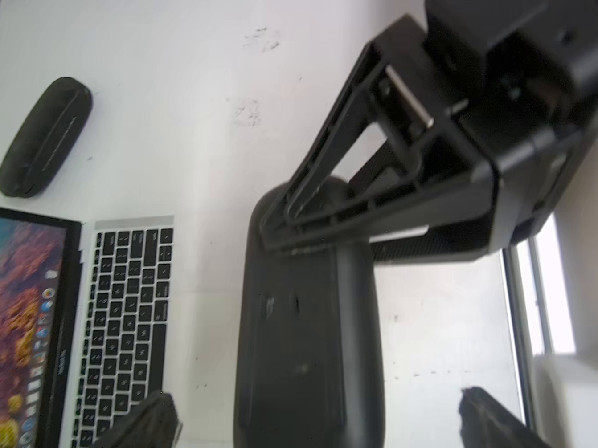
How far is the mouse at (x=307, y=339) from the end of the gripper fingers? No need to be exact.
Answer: approx 19 mm
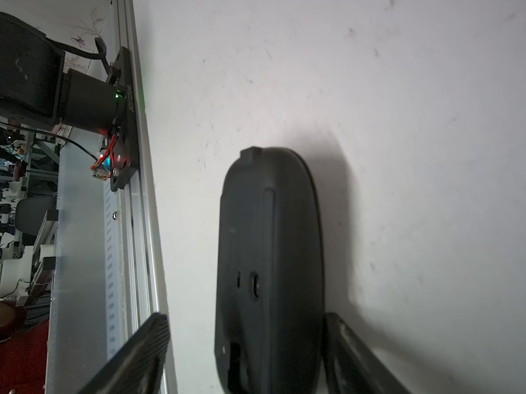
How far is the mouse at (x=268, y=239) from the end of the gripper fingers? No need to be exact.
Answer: approx 38 mm
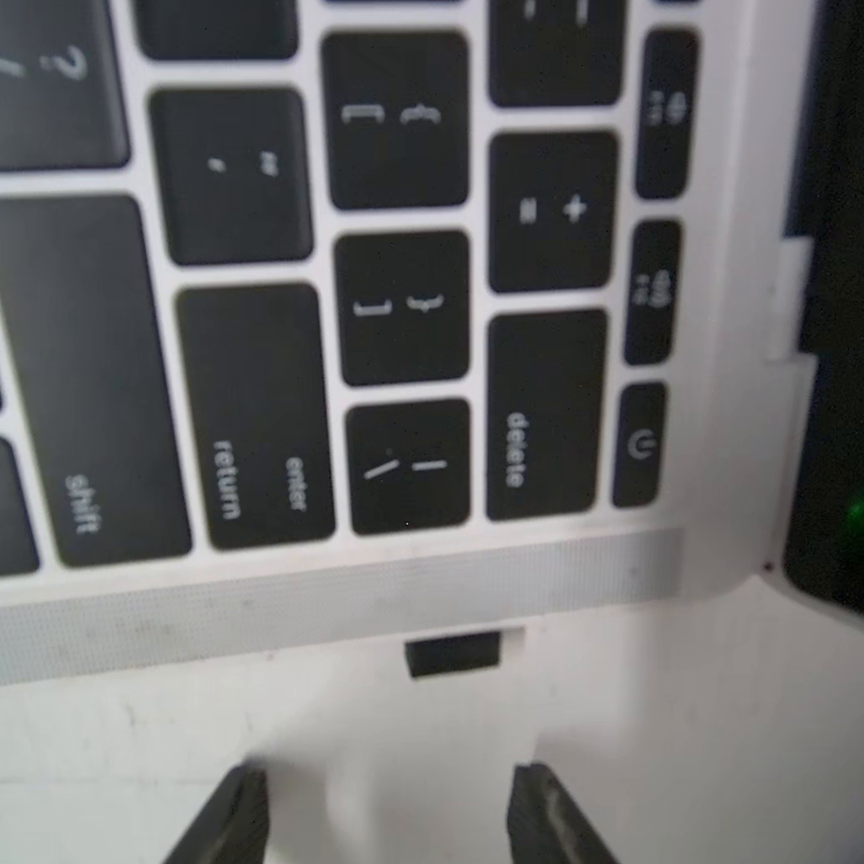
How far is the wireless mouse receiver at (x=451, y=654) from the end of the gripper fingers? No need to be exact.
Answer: approx 27 mm
